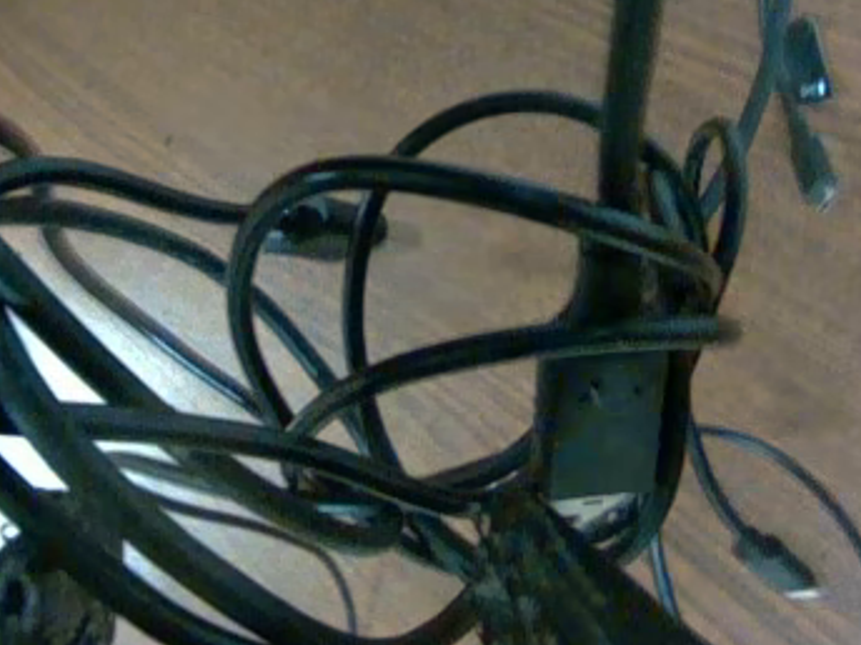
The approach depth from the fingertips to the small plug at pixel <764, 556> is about 12.5 centimetres.
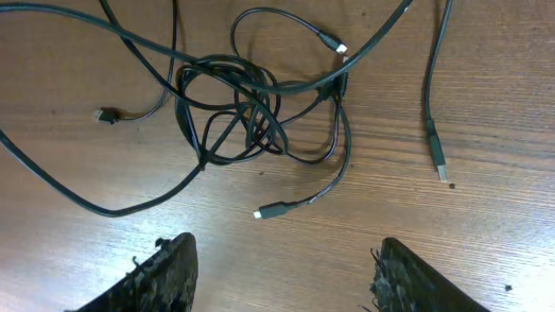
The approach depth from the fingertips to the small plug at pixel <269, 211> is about 19.9 centimetres.
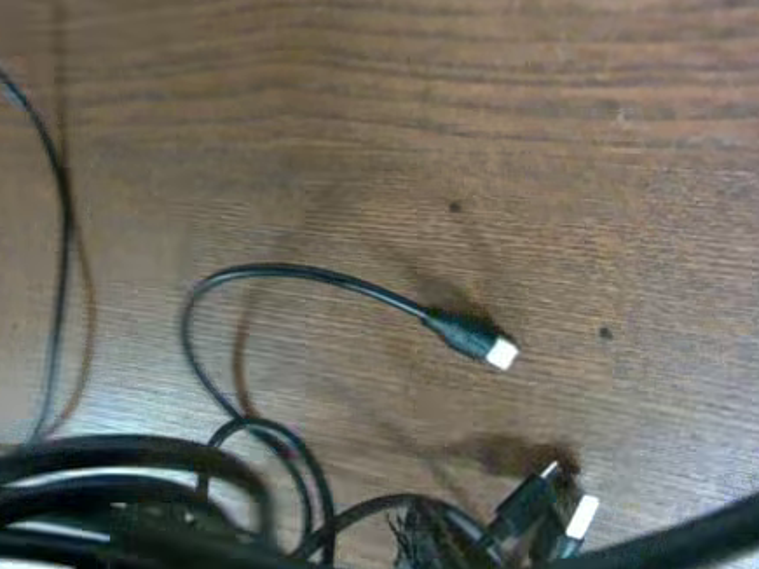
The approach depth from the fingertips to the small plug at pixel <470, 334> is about 7.5 centimetres.
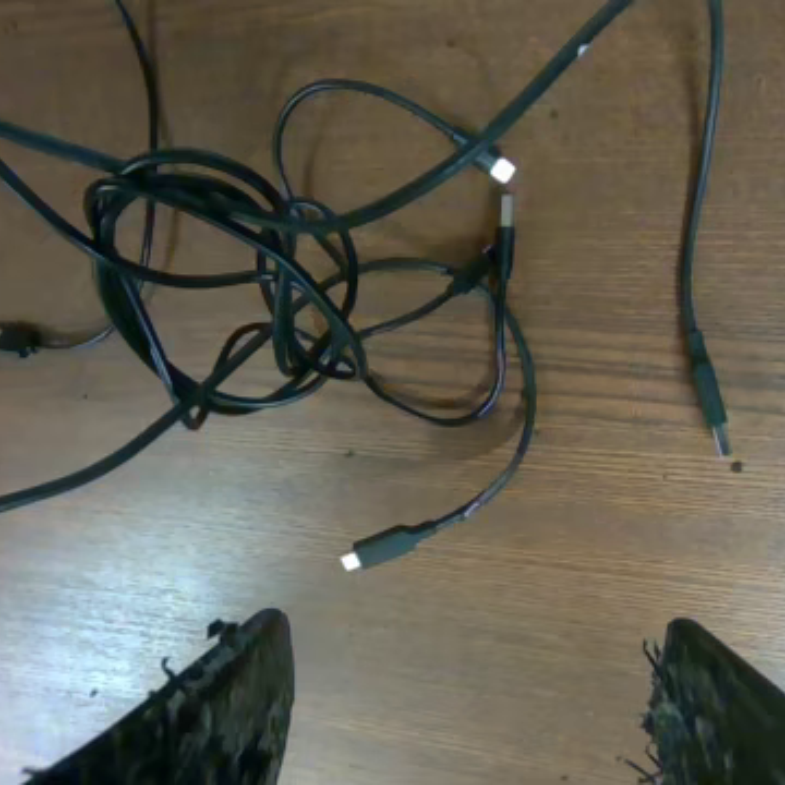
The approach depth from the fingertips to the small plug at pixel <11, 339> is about 26.9 centimetres.
